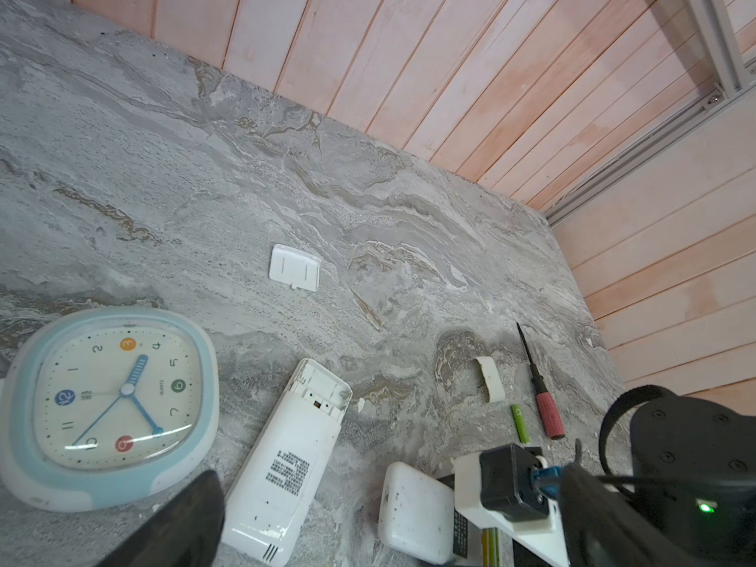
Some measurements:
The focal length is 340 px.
Operator: left or right of the gripper, the green battery?
Robot: Right
Operator: How far forward until the jaws are level with the green battery (inches)?
Robot: 10 inches
Operator: Is the red-handled screwdriver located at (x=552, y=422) leftward or rightward of the gripper?
Robot: Right
